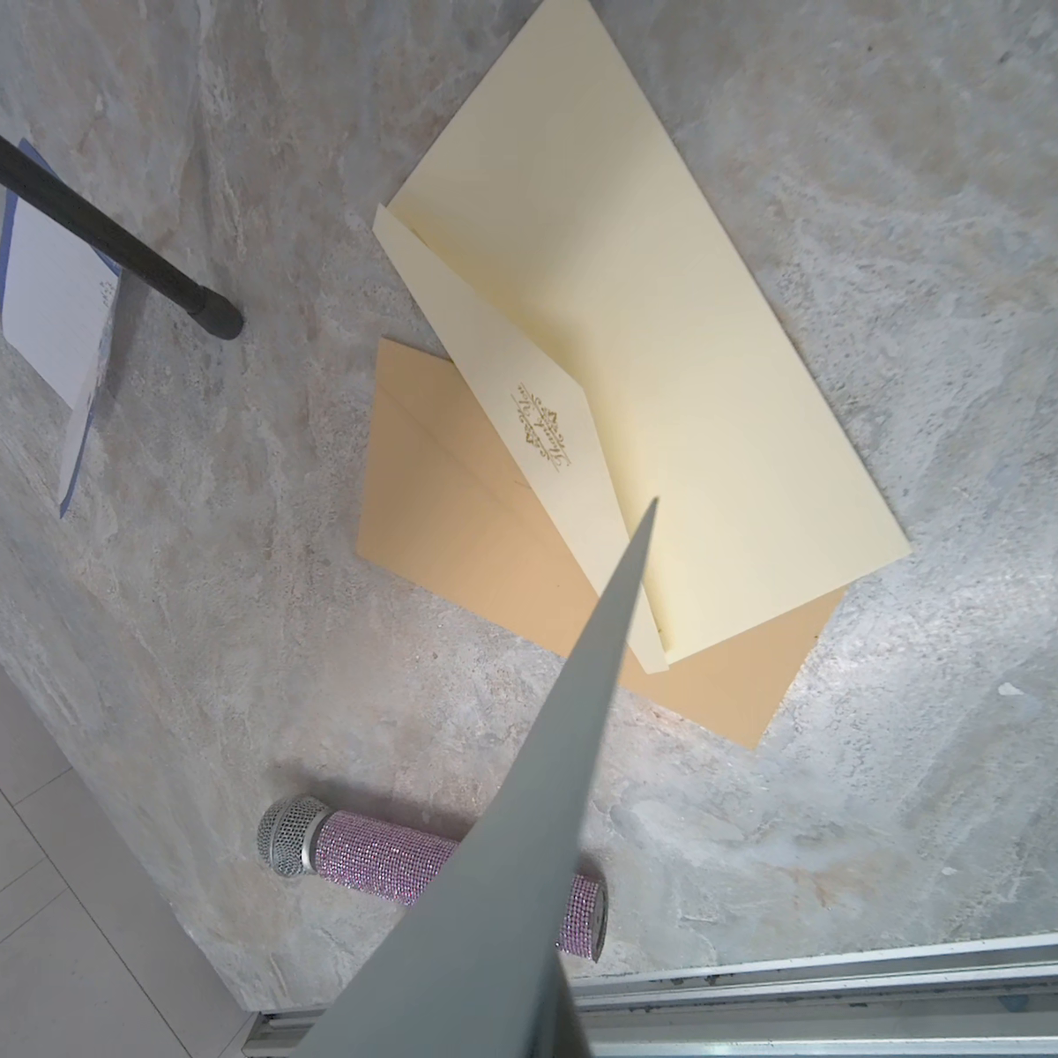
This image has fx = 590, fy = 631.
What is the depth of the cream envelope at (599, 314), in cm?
22.0
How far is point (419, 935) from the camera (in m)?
0.08
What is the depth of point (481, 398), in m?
0.27
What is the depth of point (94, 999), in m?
0.60
